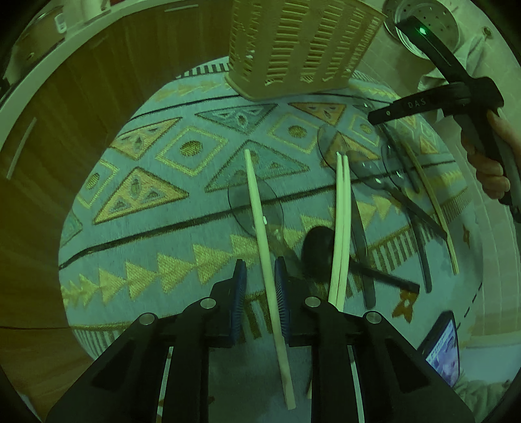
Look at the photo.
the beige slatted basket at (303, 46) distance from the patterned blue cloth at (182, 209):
19 cm
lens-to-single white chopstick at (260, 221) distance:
14 cm
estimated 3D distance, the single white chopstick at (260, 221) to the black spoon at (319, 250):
5 cm
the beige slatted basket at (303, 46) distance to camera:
14 cm
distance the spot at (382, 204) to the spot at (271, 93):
17 cm
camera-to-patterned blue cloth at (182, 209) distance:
14 cm
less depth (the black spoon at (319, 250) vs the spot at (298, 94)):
the black spoon at (319, 250)
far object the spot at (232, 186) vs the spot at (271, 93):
the spot at (271, 93)
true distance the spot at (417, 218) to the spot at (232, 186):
20 cm
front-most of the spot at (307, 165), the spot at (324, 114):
the spot at (307, 165)
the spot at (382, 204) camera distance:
17 cm
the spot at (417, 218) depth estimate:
18 cm
